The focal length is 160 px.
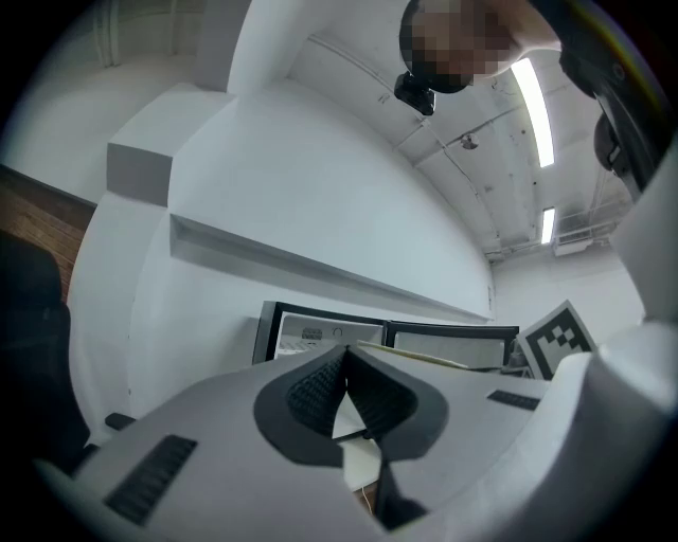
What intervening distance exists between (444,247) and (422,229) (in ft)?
1.717

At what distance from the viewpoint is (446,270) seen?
1.663 m

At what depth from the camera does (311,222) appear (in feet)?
2.661

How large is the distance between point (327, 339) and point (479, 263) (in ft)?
12.091

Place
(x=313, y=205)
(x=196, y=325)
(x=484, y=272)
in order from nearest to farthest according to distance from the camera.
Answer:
(x=196, y=325) < (x=313, y=205) < (x=484, y=272)

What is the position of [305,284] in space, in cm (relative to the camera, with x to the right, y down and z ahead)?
(-20.2, 8.3, 89.6)

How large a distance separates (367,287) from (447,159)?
190.1 centimetres

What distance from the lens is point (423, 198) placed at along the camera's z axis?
1639mm

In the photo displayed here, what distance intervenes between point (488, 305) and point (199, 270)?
4.848 m

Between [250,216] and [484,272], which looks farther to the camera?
[484,272]

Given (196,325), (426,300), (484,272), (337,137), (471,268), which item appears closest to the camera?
(196,325)

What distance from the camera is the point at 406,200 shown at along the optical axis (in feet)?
4.599

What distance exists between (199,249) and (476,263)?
387.2 centimetres

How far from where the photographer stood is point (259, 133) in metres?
0.704

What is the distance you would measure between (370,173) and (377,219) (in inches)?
17.14

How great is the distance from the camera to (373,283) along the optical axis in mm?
1073

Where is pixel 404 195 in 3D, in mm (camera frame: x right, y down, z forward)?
(607, -719, 1400)

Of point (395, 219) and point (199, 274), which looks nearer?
point (199, 274)

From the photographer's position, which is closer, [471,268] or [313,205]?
[313,205]

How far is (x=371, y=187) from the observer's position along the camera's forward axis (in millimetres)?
1142

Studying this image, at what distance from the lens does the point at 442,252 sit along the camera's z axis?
5.472ft

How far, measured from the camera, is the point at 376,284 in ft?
3.541

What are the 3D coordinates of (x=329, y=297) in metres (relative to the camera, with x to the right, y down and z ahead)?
(-0.067, 0.173, 0.966)
